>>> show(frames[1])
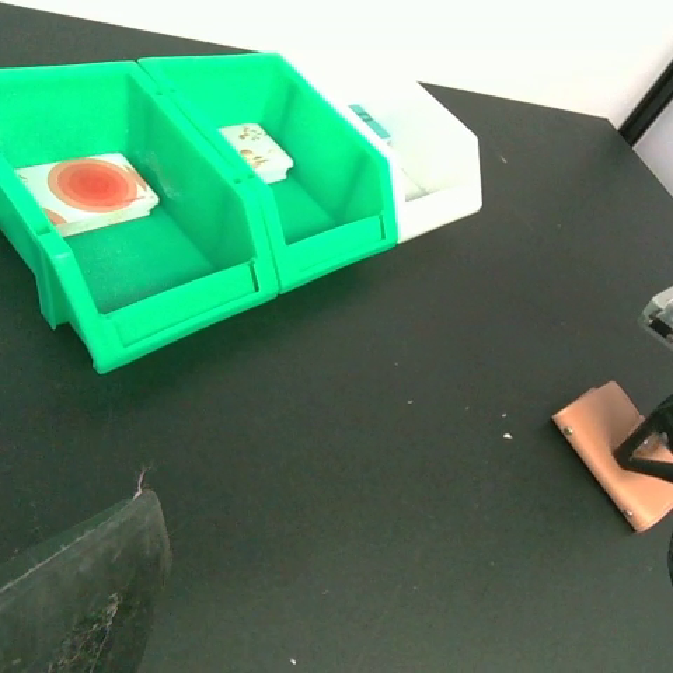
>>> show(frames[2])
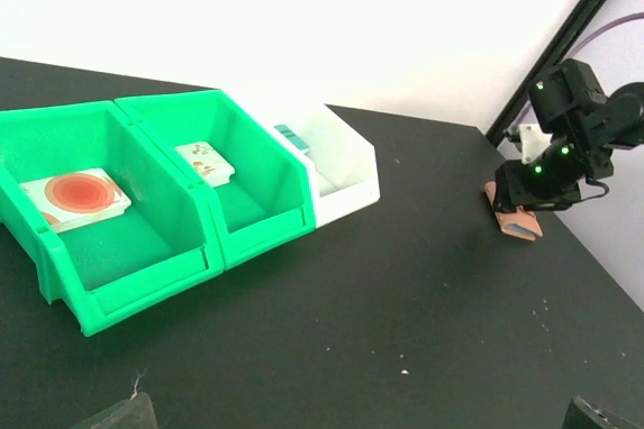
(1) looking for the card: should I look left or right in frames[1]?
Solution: left
